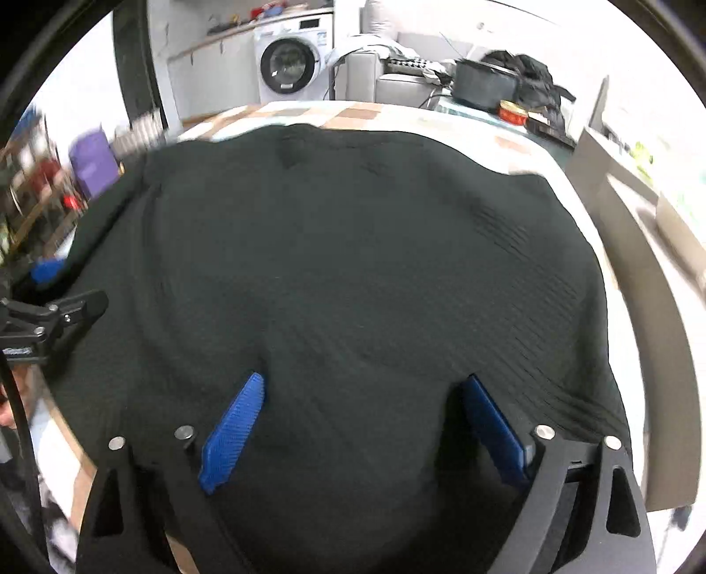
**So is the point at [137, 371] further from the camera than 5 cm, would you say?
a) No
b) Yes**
b

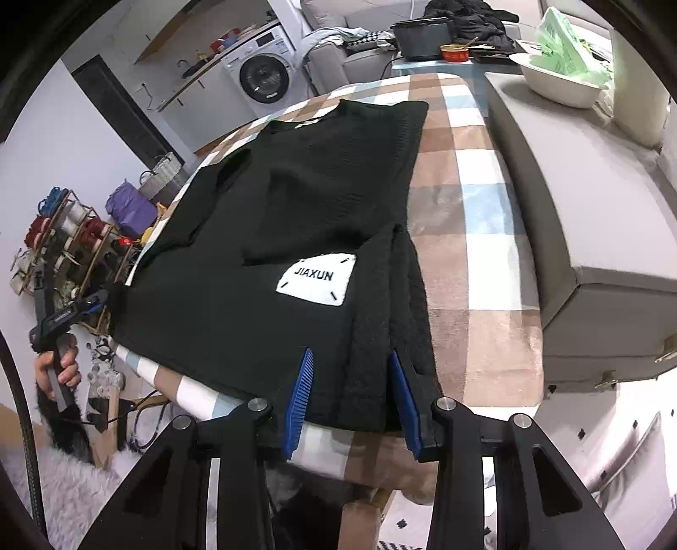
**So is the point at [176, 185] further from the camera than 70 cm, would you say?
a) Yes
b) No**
a

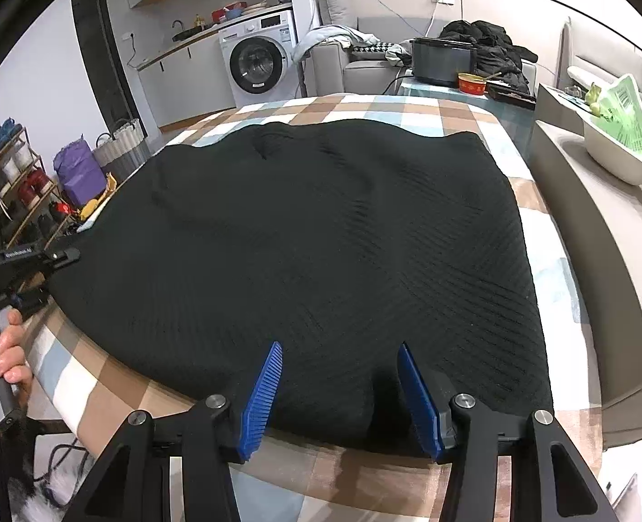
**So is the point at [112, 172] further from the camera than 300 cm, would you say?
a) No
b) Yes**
a

